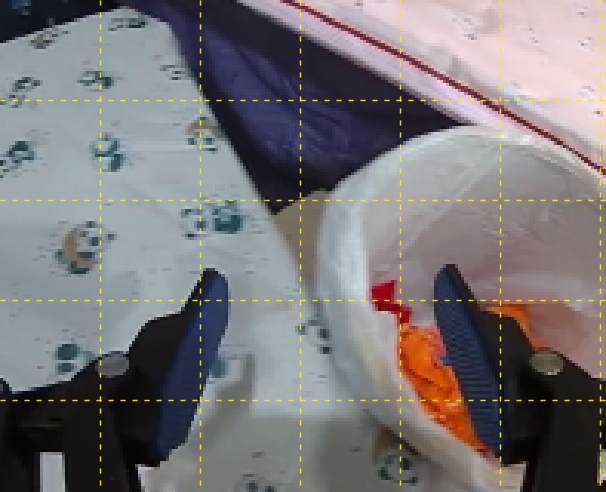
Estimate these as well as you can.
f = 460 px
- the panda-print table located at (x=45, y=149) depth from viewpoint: 268 millimetres
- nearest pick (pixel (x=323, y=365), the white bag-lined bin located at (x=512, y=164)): pixel (x=323, y=365)
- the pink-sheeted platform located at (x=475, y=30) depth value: 333 millimetres
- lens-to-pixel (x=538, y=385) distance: 74 millimetres
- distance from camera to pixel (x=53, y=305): 219 millimetres
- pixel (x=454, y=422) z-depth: 326 millimetres
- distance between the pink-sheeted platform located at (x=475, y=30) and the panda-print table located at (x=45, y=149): 349 millimetres
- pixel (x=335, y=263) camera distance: 232 millimetres
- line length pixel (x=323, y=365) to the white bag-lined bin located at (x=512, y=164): 210 millimetres
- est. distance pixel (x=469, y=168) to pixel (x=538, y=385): 272 millimetres
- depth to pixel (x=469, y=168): 320 millimetres
